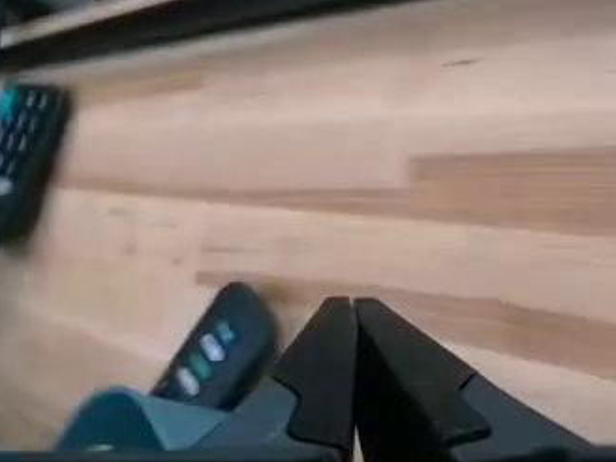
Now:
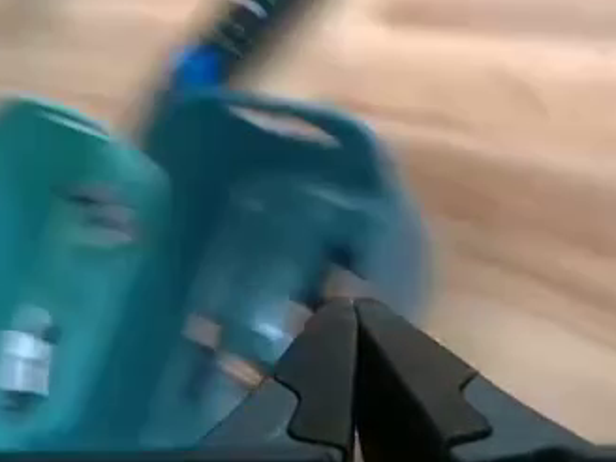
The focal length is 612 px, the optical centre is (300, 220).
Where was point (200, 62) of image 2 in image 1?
hidden
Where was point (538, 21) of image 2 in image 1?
out of view
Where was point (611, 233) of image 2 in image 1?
out of view
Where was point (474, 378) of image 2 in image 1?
on the gripper
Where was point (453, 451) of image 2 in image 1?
on the gripper
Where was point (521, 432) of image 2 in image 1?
on the gripper
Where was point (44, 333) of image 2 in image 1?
out of view
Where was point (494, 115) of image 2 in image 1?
out of view
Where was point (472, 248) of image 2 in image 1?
out of view
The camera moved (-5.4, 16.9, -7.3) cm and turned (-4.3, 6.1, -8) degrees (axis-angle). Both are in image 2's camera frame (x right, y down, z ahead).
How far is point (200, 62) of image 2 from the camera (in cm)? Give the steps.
In image 1: hidden, so can't triangulate
Depth ≈ 35.2 cm
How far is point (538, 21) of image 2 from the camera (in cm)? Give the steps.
In image 1: out of view, so can't triangulate
Depth ≈ 27.7 cm
